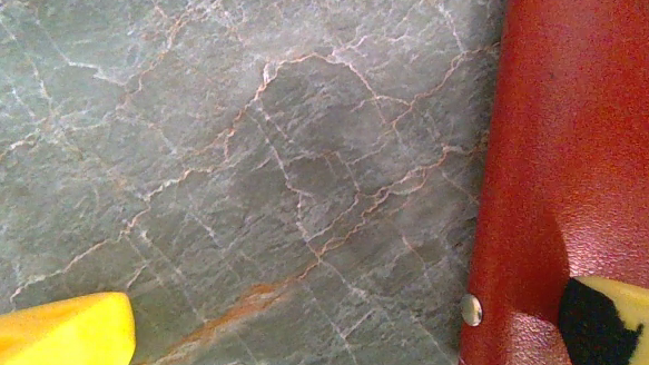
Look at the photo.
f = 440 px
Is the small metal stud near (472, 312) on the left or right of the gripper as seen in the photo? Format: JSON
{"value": "right"}
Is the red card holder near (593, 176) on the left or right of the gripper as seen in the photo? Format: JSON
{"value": "right"}
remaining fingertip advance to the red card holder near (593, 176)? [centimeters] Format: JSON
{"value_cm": 0.9}
